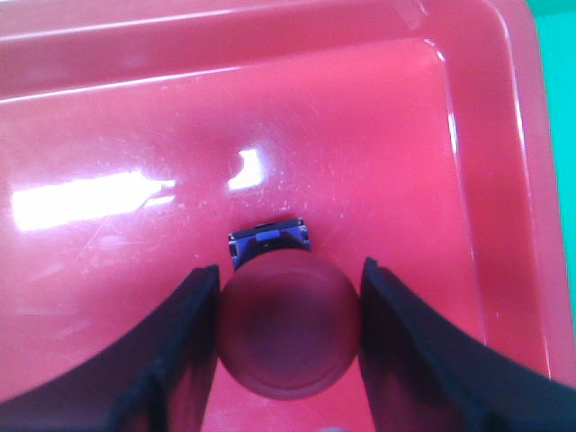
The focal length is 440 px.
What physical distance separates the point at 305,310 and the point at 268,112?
0.101 metres

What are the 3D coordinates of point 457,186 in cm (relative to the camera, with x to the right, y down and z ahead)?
(7.7, -0.4, 20.3)

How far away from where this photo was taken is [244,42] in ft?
0.554

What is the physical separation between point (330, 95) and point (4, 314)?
0.513 feet

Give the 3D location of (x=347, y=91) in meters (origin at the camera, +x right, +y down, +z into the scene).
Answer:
(0.026, -0.045, 0.192)

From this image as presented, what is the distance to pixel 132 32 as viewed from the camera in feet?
0.496

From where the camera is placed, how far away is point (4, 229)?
170mm

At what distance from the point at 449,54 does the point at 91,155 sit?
0.156m

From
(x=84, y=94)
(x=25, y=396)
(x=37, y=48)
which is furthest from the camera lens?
(x=84, y=94)

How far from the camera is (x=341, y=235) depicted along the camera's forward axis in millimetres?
193

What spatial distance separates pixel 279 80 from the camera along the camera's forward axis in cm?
18.6

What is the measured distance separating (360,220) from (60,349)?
5.21 inches

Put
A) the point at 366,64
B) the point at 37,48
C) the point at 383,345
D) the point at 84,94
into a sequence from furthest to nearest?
the point at 366,64
the point at 84,94
the point at 37,48
the point at 383,345

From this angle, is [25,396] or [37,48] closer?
[25,396]

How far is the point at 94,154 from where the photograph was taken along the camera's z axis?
0.572ft

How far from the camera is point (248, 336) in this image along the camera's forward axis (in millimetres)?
109

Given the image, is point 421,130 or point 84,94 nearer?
point 84,94

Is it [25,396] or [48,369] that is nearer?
[25,396]

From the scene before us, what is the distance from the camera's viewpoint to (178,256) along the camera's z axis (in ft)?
0.594

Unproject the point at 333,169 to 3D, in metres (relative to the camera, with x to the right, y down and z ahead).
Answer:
(0.019, -0.011, 0.192)

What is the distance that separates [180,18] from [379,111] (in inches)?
3.59

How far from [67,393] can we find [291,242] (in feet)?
0.310

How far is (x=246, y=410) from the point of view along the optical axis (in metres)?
0.189
